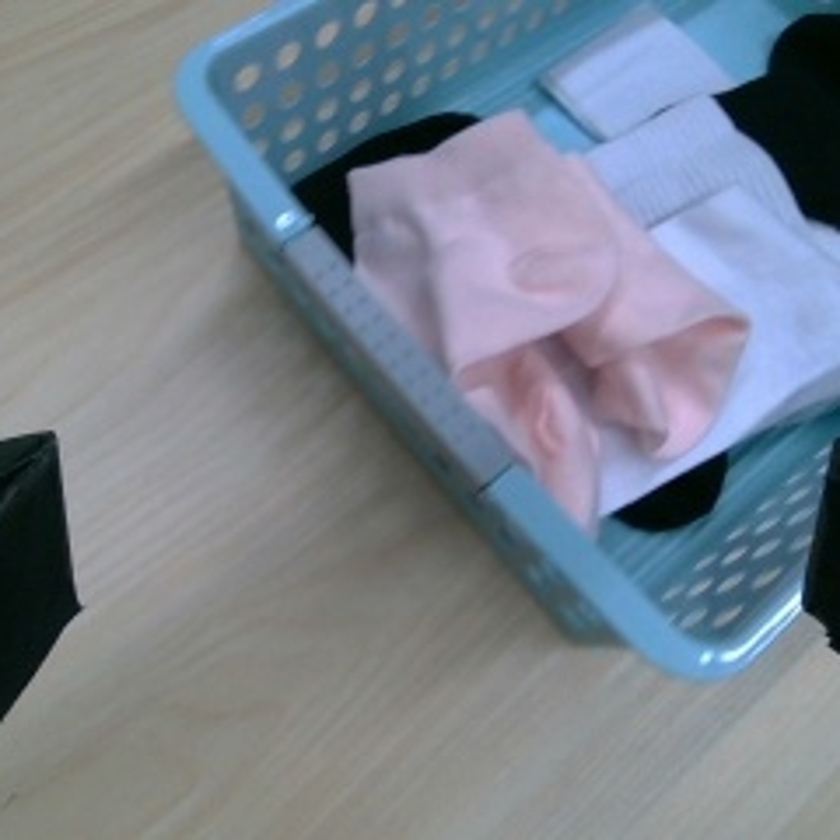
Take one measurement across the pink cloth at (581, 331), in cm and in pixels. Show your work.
Real size ≈ 13.0 cm
Endpoints: (425, 155), (687, 451)
Size in pixels = sqrt((687 - 425)^2 + (451 - 155)^2) = 395 px
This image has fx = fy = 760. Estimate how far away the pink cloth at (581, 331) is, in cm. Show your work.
Distance = focal length * real size / size in pixels = 760 * 13.0 / 395 = 25.0 cm
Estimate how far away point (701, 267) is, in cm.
26.7
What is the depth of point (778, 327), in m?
0.26
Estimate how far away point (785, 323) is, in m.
0.26
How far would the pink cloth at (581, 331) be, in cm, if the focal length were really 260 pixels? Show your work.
Distance = focal length * real size / size in pixels = 260 * 13.0 / 395 = 8.6 cm
